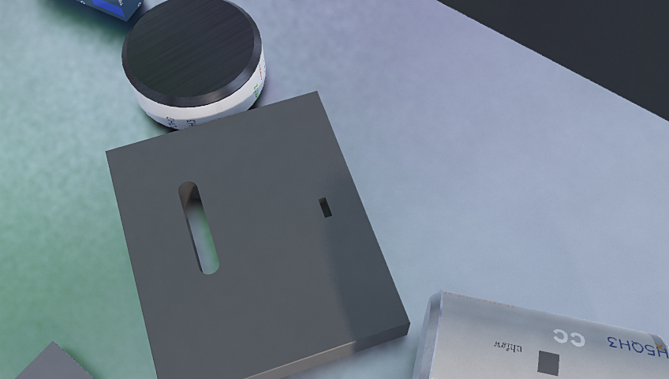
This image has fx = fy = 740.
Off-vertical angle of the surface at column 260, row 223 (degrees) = 90
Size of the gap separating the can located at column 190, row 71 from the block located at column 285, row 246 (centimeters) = 0.5
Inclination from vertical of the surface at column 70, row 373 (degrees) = 90
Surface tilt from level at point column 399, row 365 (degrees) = 0
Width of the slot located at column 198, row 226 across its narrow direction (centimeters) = 1.1
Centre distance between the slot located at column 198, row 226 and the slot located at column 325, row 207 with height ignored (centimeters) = 7.0
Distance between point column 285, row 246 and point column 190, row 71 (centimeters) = 12.2
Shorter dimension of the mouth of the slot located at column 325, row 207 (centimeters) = 0.4
